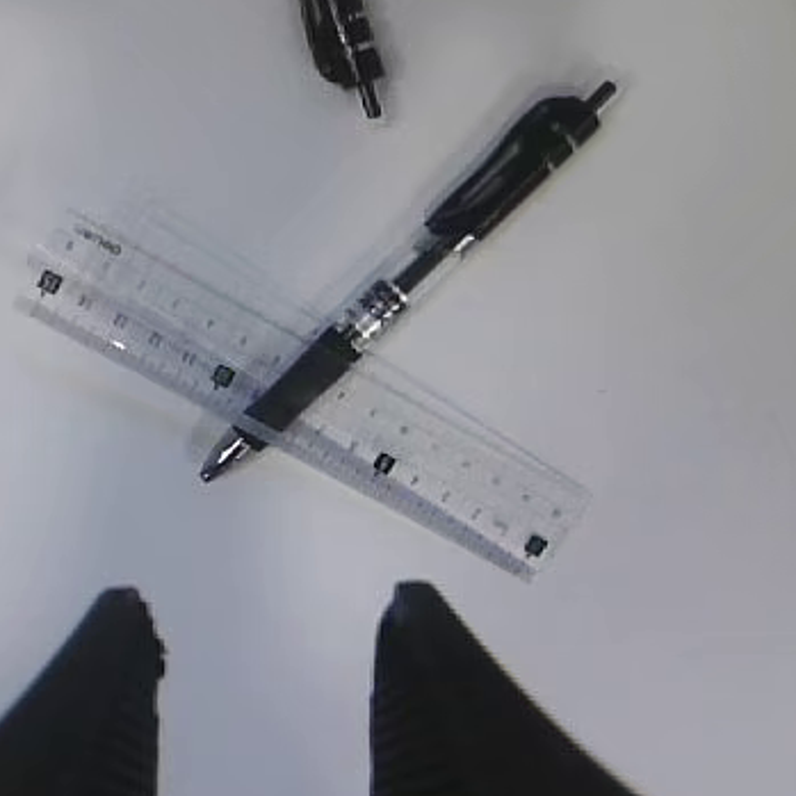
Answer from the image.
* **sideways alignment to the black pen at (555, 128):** right 8 centimetres
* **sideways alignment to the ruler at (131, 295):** left 3 centimetres
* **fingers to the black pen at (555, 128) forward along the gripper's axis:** 18 centimetres
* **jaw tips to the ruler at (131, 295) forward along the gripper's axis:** 17 centimetres
